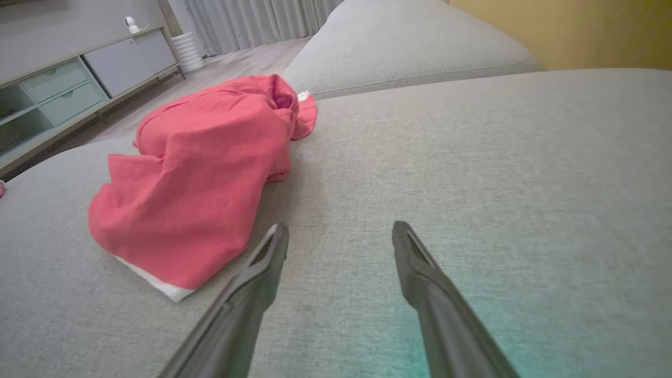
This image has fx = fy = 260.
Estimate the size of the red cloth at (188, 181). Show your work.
True span ≈ 16.5 cm
Edges: (138, 267), (250, 76)
Span in the image = √((250 - 138)² + (267 - 76)²) = 221 px
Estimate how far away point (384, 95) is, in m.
0.313
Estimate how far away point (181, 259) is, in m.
0.144
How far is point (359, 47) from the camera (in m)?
0.570
